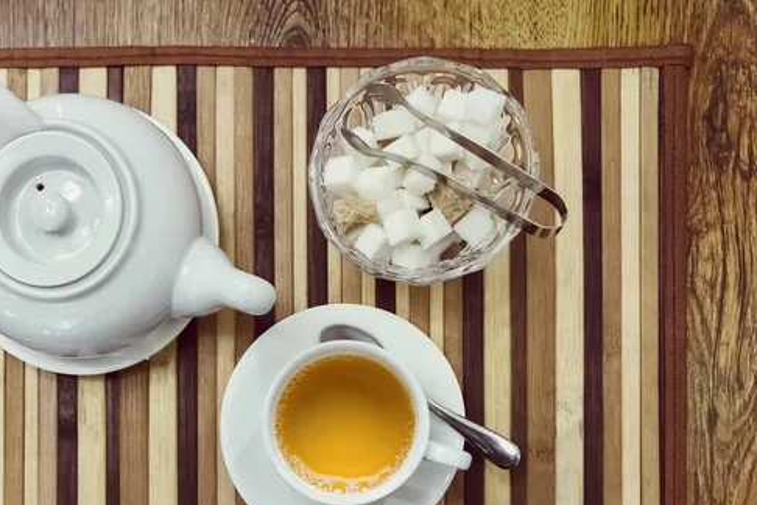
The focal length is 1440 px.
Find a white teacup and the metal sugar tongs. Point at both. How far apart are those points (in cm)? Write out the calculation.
White teacup: pixel (418, 430), depth ~ 75.1 cm
Metal sugar tongs: pixel (455, 183), depth ~ 73.5 cm
Gap in the image plane ~ 12.9 cm
Depth gap = 75.1 - 73.5 = 1.6 cm
Total distance = sqrt(gap in the image plane**2 + depth gap**2) = sqrt(12.9**2 + 1.6**2) = 13.0 cm
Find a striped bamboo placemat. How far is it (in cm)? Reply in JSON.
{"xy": [158, 415], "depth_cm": 81.5}
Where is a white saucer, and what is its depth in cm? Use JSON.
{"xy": [158, 332], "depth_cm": 78.3}
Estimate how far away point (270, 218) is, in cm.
81.4
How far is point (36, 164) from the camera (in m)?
0.694
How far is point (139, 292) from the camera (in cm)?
70.4
